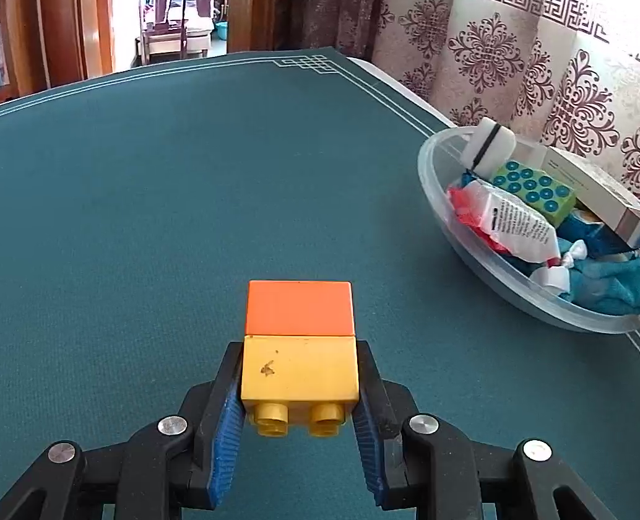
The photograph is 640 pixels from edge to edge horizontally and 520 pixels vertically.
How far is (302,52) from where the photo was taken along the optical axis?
0.503 m

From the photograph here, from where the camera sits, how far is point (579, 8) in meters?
0.308

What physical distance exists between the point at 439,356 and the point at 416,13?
708mm

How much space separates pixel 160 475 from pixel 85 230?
0.201 meters

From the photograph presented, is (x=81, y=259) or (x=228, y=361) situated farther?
(x=81, y=259)

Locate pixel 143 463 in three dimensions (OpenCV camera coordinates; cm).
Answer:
(-3.6, 4.2, 6.4)

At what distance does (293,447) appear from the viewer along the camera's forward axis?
0.485 feet

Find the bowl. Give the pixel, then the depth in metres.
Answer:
(428, 164), 0.254 metres

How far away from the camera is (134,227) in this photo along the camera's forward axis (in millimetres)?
221

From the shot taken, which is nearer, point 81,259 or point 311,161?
point 81,259

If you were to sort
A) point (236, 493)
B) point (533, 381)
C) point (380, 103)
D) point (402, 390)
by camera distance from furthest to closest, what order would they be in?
point (380, 103) > point (533, 381) > point (236, 493) > point (402, 390)

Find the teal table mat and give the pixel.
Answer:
(82, 251)

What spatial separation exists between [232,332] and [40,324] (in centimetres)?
10.8

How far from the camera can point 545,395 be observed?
17.7 centimetres

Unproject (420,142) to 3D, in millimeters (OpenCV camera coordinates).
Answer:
(98, -112, 348)

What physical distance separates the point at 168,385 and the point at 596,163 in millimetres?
452

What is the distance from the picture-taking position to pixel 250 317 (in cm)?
10.8

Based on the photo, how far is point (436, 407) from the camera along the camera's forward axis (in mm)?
168

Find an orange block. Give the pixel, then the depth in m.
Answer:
(299,307), 0.111 m

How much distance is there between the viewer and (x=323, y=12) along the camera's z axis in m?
0.734

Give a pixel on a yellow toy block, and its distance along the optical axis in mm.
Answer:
(299, 368), 99 mm
